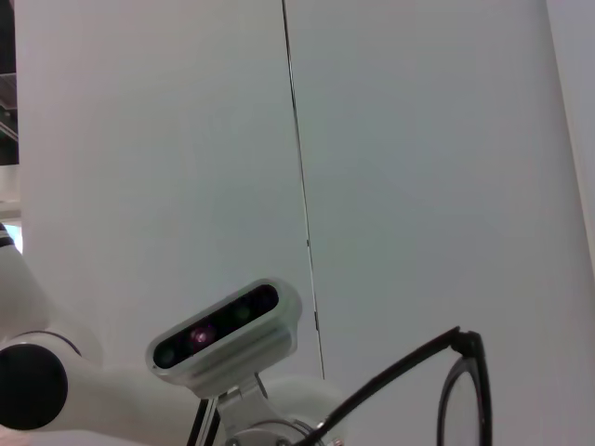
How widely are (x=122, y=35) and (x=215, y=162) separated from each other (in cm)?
21.1

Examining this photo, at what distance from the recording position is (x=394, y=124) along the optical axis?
0.746 metres

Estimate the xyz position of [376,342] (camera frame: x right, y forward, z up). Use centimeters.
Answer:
(9.6, 73.9, -15.5)

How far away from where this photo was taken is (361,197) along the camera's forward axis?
0.742 meters

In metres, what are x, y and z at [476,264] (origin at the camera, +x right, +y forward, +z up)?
(0.226, 0.741, -0.052)

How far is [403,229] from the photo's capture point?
74.1 cm

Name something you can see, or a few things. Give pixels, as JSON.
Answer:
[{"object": "glasses", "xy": [460, 373]}]

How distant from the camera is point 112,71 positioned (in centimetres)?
75.6

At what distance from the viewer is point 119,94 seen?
0.754 meters

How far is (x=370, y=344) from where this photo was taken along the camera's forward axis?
2.425ft

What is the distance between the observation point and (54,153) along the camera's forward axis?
2.461 ft

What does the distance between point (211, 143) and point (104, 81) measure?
0.165 meters

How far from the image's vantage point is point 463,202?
0.743m

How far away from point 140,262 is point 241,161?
18.7 centimetres

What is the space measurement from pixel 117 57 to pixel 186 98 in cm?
10.7
